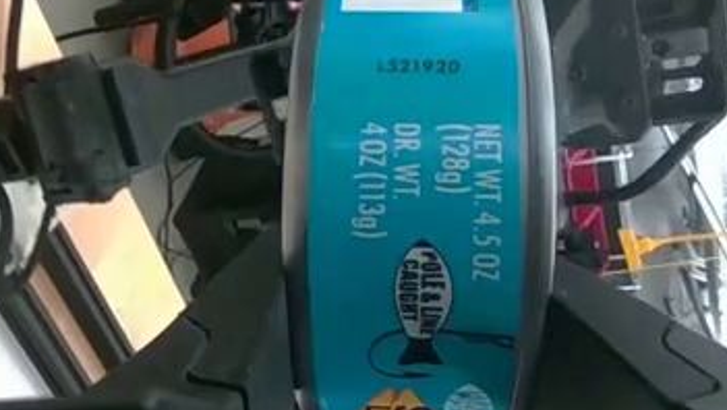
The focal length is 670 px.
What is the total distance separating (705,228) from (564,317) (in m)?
5.533

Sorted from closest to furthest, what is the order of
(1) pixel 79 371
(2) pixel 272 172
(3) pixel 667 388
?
1. (3) pixel 667 388
2. (1) pixel 79 371
3. (2) pixel 272 172

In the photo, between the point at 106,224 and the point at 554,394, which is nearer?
the point at 554,394

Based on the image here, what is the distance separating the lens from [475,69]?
3.26 inches

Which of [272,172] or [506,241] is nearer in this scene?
[506,241]

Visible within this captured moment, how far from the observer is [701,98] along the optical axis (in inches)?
9.28

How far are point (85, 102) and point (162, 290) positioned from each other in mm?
332

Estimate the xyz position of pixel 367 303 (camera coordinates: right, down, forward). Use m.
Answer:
(0.000, 0.012, 0.086)

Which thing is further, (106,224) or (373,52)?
(106,224)

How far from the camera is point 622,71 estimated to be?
0.223m

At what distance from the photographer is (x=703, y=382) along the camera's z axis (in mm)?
65

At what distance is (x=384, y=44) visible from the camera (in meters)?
0.085

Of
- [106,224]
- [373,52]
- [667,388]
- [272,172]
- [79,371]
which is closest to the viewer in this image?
[667,388]

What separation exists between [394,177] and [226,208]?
218.5cm

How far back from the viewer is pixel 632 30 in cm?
21.7

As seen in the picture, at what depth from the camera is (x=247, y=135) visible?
2.266 metres

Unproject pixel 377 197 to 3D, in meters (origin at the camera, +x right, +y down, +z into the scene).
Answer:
(0.002, -0.001, 0.082)

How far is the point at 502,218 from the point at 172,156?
2.267 m

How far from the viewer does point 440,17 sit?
8.6 centimetres

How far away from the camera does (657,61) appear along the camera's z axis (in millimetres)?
232

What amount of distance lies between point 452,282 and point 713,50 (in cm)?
19.1

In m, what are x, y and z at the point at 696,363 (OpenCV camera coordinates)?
(0.033, 0.015, 0.068)
